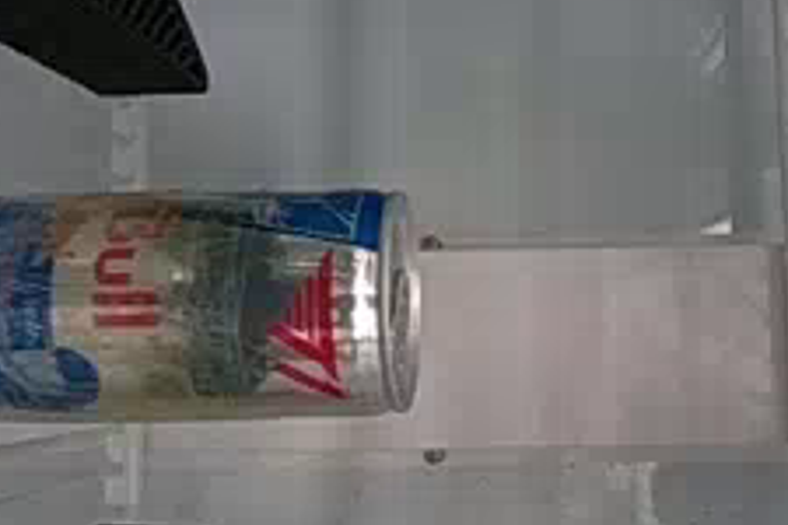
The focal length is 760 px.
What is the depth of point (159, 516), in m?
0.324
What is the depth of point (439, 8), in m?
0.337
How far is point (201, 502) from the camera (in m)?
0.326
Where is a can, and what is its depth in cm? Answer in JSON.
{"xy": [106, 306], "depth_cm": 15.4}
